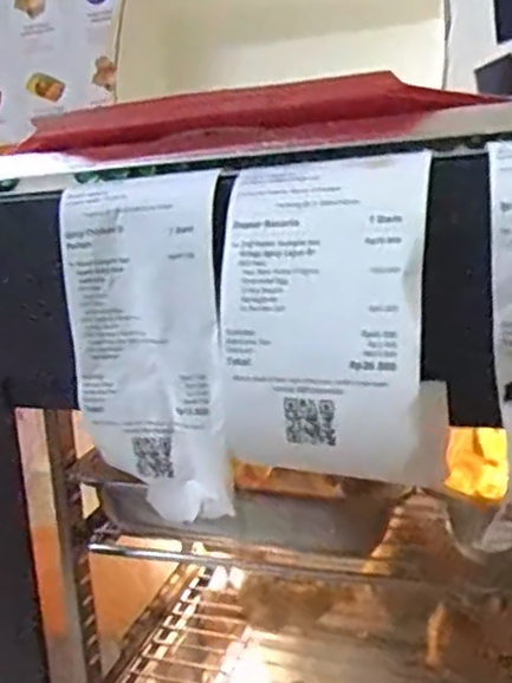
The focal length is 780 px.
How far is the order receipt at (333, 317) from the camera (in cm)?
32.2
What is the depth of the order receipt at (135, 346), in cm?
37.4
